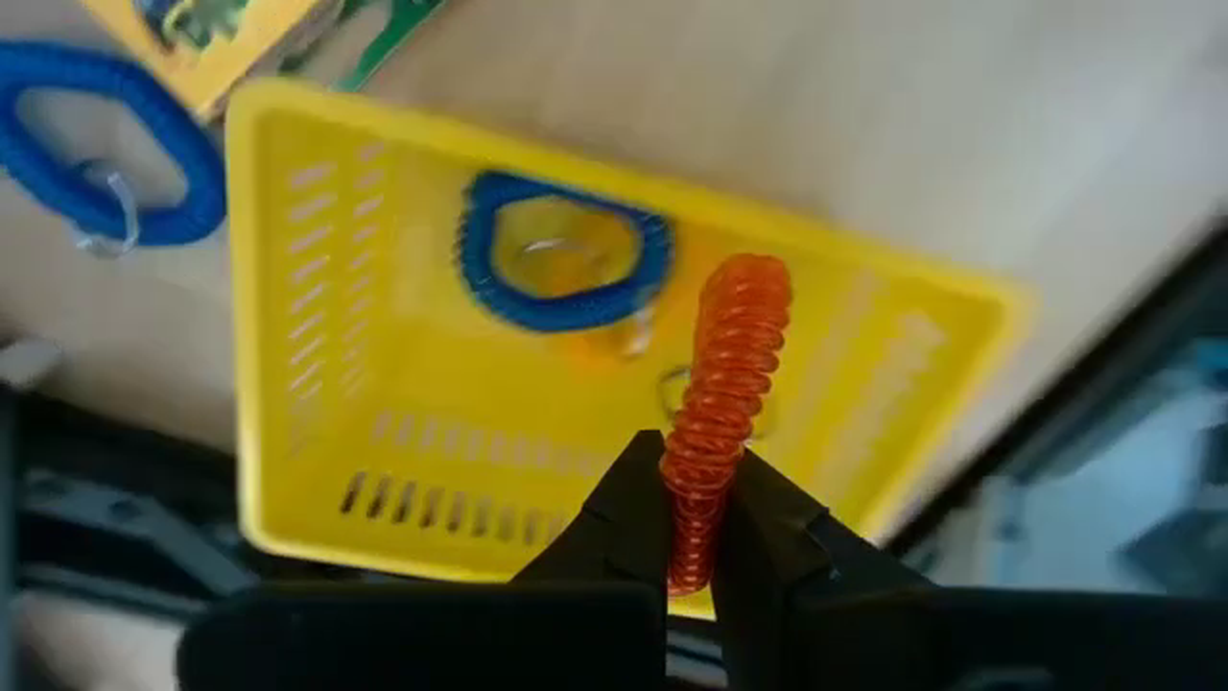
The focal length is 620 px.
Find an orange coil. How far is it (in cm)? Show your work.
Pixel: (743, 300)
Edge pixels: (676, 593), (757, 255)
Size in the image = sqrt((757 - 676)^2 + (593 - 255)^2) = 348 px
Real size ≈ 4.7 cm
Distance = focal length * real size / size in the image = 620 * 4.7 / 348 = 8.4 cm
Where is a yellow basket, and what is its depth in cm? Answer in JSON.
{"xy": [436, 423], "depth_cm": 19.0}
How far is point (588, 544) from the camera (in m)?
0.066
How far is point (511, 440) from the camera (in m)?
0.197
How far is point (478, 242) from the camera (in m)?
0.158
